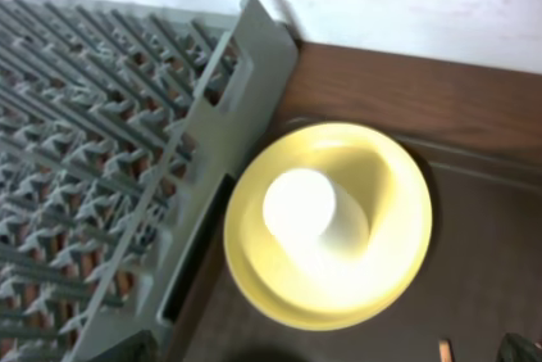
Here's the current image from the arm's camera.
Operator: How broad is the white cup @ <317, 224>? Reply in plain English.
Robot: Width-wise, the white cup @ <317, 224> comes in at 6.3cm.
